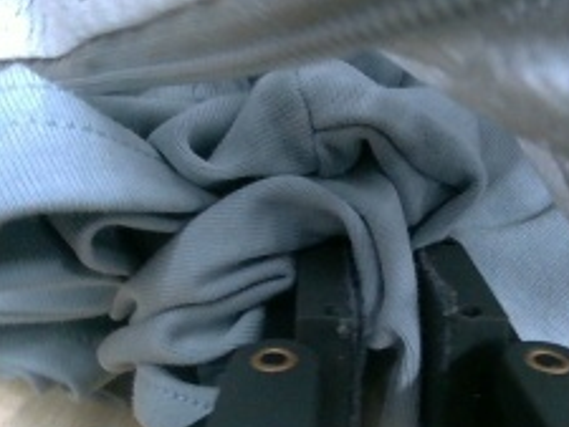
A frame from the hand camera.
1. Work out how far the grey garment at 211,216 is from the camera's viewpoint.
9.1cm
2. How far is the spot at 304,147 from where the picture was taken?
9.1cm
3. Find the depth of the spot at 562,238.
9.9cm
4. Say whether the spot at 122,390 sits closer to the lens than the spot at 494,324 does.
no
